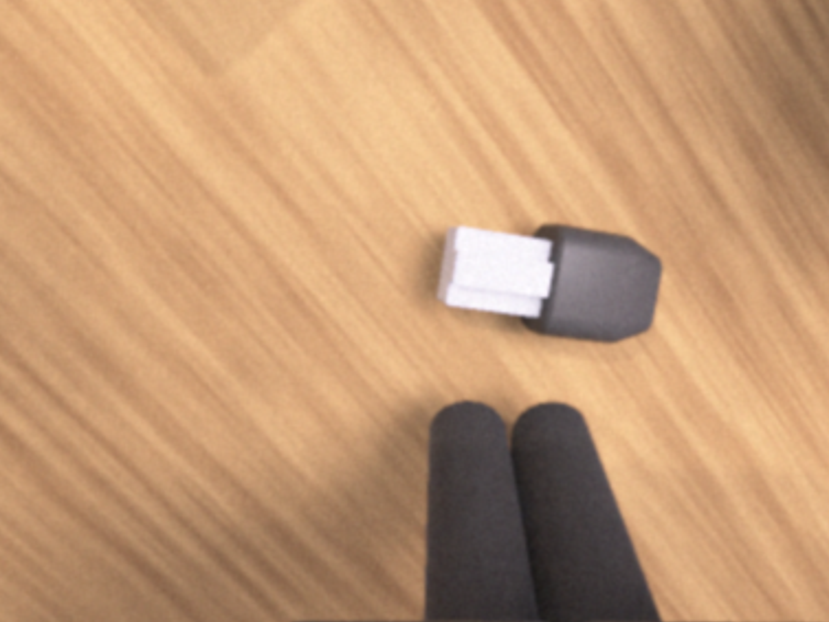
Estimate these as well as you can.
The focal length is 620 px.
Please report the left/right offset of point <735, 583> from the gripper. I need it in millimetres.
48 millimetres right

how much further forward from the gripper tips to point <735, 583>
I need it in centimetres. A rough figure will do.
1 centimetre

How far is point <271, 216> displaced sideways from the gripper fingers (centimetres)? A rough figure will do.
4 centimetres left

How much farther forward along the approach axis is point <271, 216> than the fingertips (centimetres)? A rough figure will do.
1 centimetre

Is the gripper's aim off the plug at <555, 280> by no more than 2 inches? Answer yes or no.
yes

